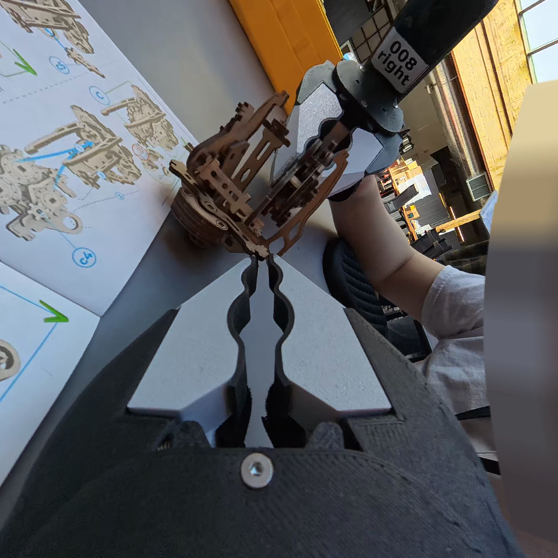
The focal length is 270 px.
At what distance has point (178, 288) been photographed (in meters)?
0.139

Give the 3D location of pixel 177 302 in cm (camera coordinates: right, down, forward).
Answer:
(-5.2, 1.2, 13.6)

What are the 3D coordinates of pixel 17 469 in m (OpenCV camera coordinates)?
(-0.072, 0.053, 0.070)

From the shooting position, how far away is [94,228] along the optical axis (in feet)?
0.362

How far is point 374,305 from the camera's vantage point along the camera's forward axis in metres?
0.418

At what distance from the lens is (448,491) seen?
0.052 meters

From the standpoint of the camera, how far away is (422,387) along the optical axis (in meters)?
0.071

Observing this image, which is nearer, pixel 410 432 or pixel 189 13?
pixel 410 432

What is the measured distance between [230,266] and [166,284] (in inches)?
2.19

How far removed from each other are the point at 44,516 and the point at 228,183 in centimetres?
12.6

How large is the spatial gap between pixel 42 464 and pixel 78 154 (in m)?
0.120

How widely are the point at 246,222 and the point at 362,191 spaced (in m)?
0.257

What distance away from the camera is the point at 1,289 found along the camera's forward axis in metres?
0.078

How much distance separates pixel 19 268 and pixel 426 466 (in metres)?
0.125

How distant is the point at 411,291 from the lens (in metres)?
0.433

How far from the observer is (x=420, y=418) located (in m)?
0.064

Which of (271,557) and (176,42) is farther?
(176,42)

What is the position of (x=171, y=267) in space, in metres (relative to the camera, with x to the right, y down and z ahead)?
(-0.057, -0.006, 0.140)

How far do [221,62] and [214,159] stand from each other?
0.249 meters

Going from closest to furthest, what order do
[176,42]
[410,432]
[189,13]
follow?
[410,432] → [176,42] → [189,13]

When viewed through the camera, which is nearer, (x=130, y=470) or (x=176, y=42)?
(x=130, y=470)

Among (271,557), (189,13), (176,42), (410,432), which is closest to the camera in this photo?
(271,557)

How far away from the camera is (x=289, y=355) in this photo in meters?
0.078
